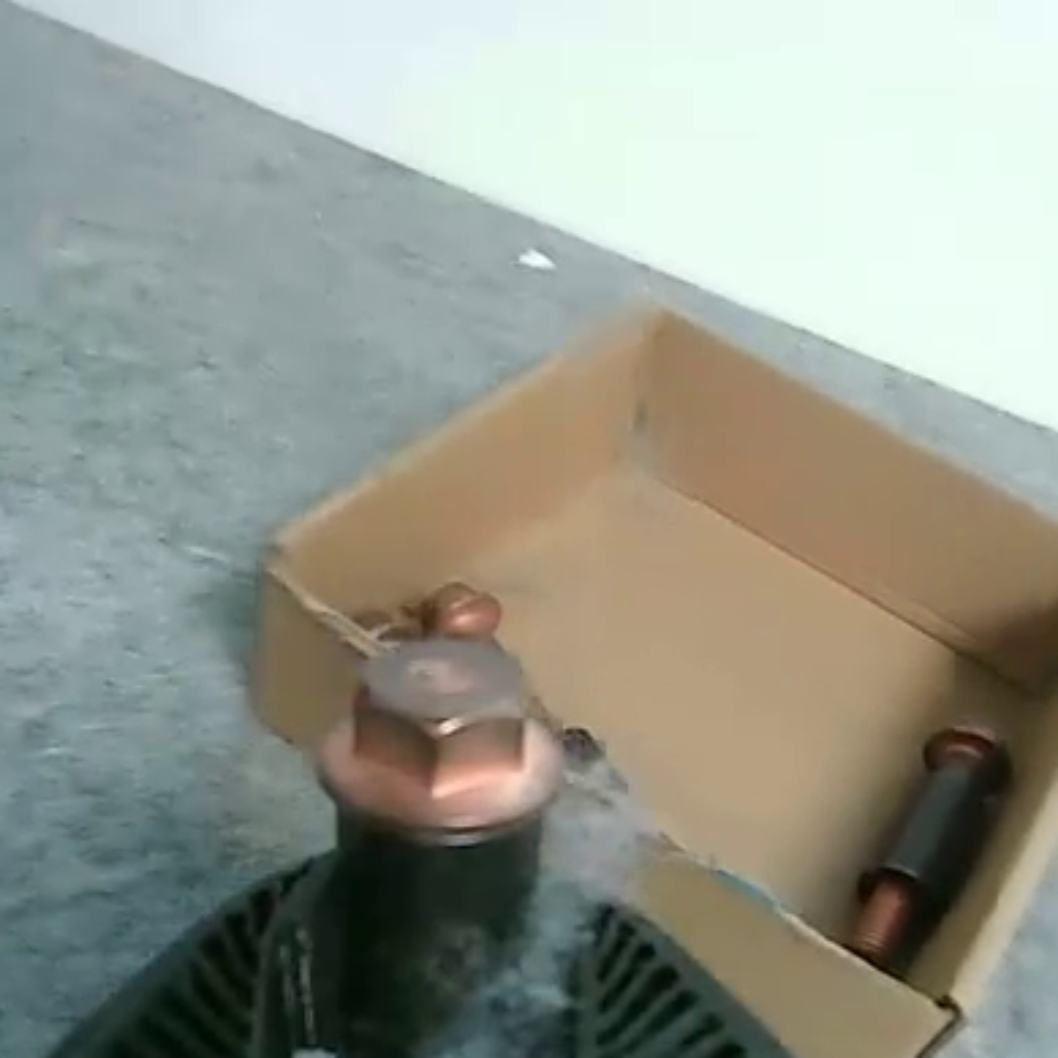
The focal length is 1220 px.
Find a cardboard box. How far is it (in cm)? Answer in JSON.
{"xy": [752, 586], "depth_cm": 34.0}
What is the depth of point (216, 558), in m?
0.31
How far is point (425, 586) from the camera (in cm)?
30.4
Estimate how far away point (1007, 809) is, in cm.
26.8
